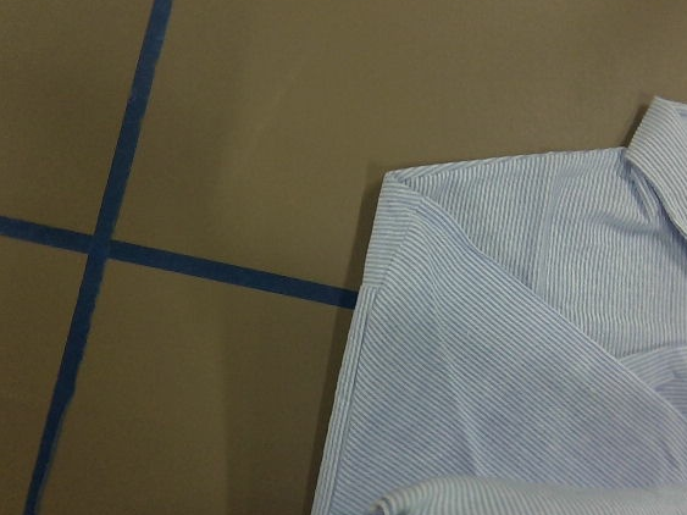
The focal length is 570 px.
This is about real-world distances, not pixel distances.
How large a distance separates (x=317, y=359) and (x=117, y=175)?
0.142 meters

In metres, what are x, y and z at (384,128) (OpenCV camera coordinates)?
(0.023, -0.072, 0.315)

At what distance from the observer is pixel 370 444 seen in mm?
300

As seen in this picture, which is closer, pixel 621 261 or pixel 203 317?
pixel 203 317

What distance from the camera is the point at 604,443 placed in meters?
0.315

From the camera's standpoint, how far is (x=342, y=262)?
1.009 ft

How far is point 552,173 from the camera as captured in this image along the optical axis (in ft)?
1.045

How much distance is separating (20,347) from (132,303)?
0.058m

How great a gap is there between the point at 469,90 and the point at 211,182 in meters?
0.153

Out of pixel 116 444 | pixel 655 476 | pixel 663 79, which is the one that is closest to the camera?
pixel 116 444

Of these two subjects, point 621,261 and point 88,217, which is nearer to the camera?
point 88,217

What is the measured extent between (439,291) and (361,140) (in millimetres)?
93

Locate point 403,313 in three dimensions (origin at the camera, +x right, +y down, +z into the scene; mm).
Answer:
(32, 29, 302)

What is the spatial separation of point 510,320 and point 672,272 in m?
0.103

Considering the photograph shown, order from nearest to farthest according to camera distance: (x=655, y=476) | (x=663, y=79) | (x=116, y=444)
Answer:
1. (x=116, y=444)
2. (x=655, y=476)
3. (x=663, y=79)

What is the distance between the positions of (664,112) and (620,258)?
0.090m

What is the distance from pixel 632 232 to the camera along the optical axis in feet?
1.072

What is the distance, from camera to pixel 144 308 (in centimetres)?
29.4

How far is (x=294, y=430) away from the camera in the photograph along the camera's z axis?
0.979ft

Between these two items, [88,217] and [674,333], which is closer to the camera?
[88,217]

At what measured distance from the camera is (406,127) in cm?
31.6

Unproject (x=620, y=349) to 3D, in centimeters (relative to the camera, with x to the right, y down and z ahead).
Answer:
(15.7, 5.2, 32.1)

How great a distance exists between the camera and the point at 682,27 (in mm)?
340
